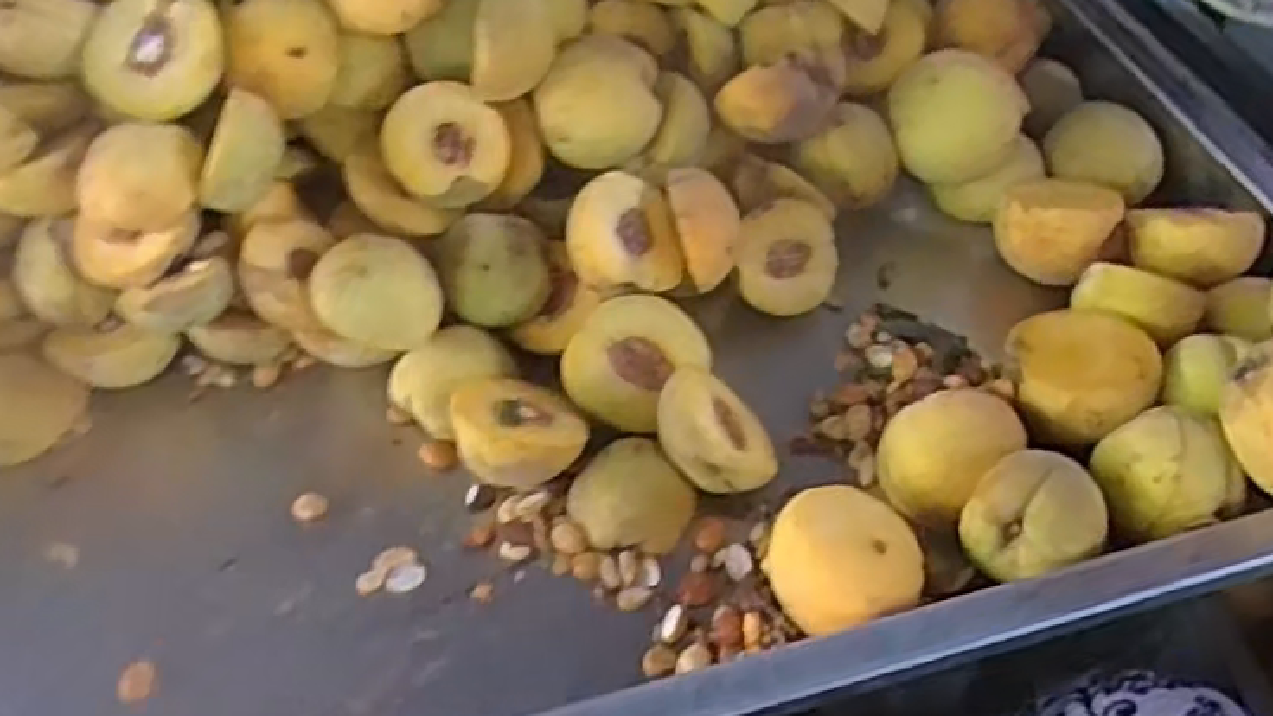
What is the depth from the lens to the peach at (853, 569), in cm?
45.3
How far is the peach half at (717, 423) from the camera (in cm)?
50.9
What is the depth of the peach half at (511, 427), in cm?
50.8
